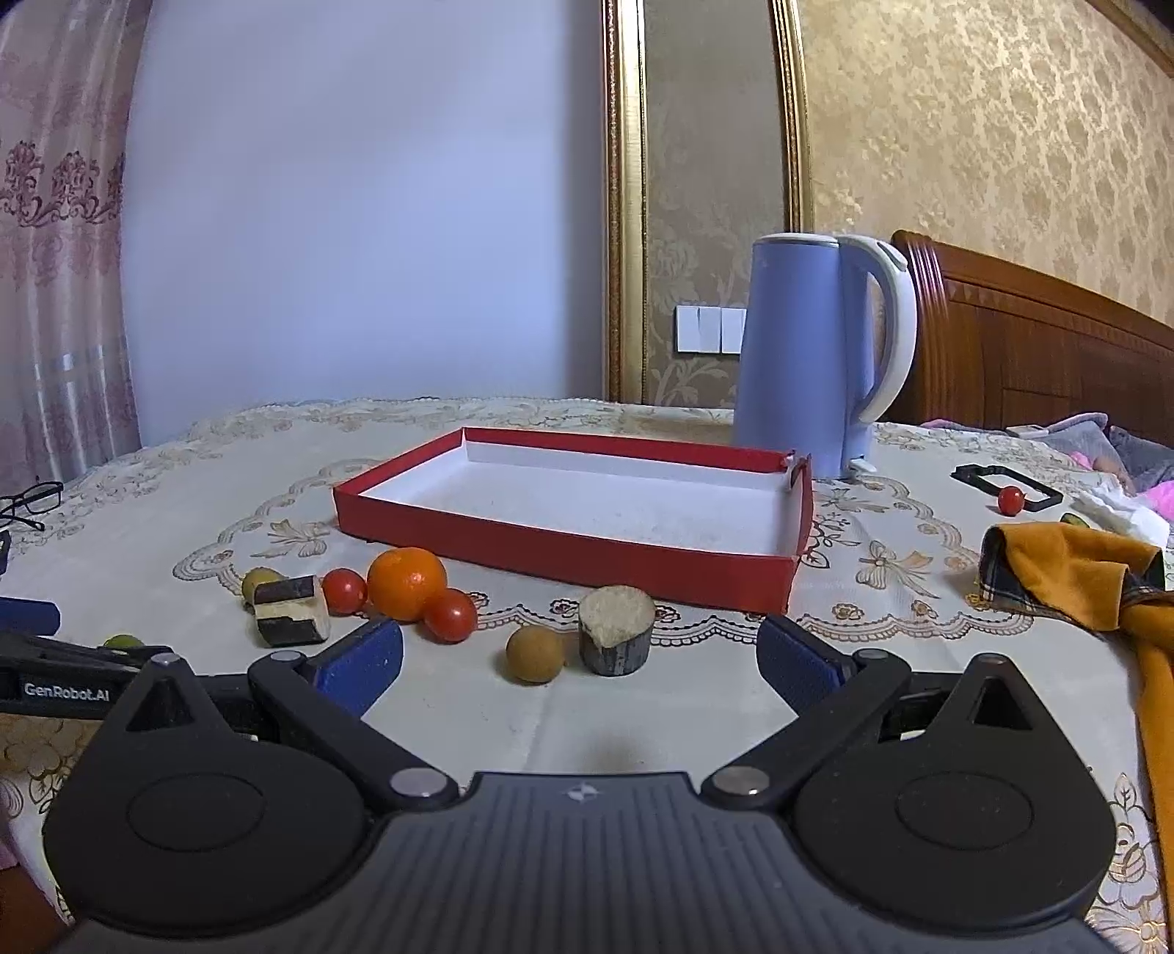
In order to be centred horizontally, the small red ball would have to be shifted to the left.
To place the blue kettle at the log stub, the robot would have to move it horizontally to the left in the image.
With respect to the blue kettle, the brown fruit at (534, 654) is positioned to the left in the frame.
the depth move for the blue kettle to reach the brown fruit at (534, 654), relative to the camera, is closer
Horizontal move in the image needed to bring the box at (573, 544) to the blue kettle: right.
